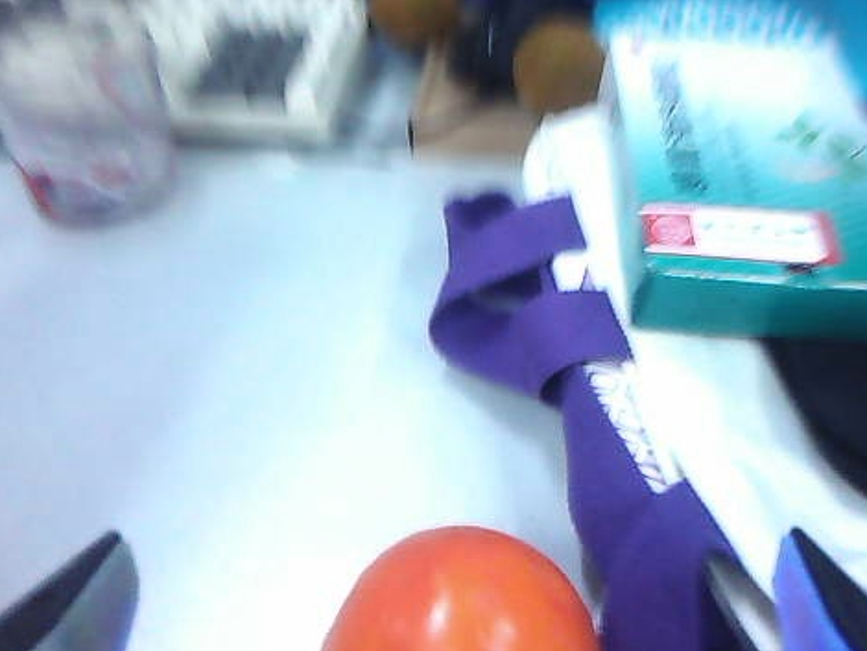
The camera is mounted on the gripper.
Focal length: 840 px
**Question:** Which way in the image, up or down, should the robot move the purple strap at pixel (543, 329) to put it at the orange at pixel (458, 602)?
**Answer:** down

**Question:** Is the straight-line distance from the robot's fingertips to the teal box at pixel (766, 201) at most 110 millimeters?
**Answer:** No.

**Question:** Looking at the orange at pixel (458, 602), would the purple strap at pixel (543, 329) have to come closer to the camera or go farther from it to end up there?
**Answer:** closer

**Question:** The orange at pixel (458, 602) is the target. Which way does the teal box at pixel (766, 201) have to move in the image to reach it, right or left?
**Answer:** left

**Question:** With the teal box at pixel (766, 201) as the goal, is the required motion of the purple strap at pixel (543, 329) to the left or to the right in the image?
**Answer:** right

